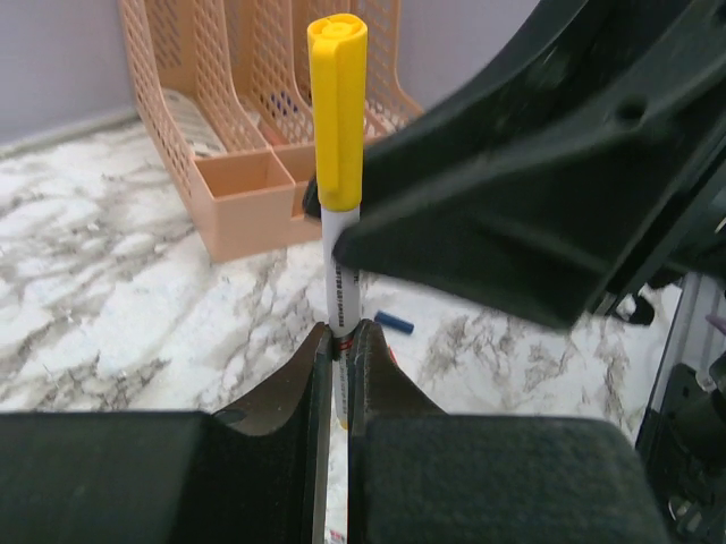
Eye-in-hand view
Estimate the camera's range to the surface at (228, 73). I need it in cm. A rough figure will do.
51
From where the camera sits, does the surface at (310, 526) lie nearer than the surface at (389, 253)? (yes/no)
yes
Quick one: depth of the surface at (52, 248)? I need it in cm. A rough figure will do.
43
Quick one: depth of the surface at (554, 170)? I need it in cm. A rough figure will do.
12
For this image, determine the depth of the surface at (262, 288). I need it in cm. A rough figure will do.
46
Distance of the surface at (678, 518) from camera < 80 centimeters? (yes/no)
yes
